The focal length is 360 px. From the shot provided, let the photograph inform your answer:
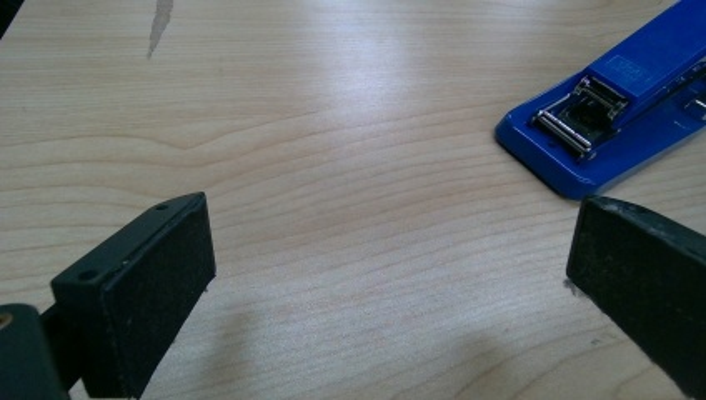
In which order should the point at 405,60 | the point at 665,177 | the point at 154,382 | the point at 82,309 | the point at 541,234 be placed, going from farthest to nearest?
the point at 405,60 > the point at 665,177 > the point at 541,234 > the point at 154,382 > the point at 82,309

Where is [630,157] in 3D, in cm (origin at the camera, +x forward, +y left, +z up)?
(14.5, -11.4, 1.7)

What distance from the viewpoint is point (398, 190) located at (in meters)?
0.14

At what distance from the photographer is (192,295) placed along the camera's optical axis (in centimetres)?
7.7

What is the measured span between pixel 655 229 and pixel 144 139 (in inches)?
6.51

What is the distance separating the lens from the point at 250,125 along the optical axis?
0.15m

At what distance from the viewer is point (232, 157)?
14.4 centimetres

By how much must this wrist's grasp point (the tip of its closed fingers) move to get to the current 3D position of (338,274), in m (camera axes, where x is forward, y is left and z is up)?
(0.005, 0.015, -0.018)

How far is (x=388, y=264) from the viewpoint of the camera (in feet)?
0.40

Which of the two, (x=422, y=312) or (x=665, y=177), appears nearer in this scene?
(x=422, y=312)

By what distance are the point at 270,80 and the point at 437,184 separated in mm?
95

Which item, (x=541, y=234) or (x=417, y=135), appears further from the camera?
(x=417, y=135)

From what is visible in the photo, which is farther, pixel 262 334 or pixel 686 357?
pixel 262 334

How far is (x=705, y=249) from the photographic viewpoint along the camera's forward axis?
0.202 ft

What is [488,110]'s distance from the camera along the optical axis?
173 mm

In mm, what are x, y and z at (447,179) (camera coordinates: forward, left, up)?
(145, -38, 8)

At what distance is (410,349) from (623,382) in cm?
6.2

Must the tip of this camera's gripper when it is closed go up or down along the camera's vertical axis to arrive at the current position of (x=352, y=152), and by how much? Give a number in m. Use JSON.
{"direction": "up", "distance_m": 0.026}

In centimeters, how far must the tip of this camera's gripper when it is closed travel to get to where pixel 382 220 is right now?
1.9

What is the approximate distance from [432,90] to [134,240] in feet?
0.50

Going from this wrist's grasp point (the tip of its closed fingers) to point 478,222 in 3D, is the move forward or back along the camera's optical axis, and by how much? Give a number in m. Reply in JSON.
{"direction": "forward", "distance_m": 0.021}

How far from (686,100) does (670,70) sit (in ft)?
0.19

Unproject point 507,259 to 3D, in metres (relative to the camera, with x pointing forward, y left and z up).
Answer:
(0.125, -0.054, -0.021)

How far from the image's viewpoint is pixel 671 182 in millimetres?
153

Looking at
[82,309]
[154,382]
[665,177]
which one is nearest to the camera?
[82,309]

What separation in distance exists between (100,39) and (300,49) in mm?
104

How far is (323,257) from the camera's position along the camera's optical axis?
12.1 cm
